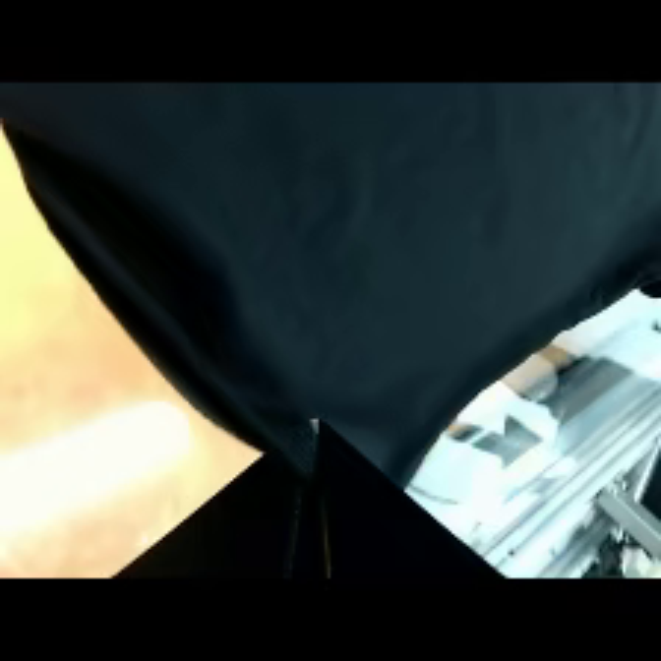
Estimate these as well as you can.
Measured from the camera, the point at column 113, row 544 is 24 centimeters away.
Measured from the camera, the point at column 45, row 450 is 20 centimeters away.
Measured from the camera, the point at column 119, row 429 is 22 centimeters away.
Comparing the point at column 656, row 385 and the point at column 131, row 503, the more distant object is the point at column 656, row 385.
The segment joining the point at column 544, row 526 and the point at column 656, row 385 has a length of 17 centimeters.
From the viewpoint of this photo, the point at column 60, row 476 is 21 centimeters away.
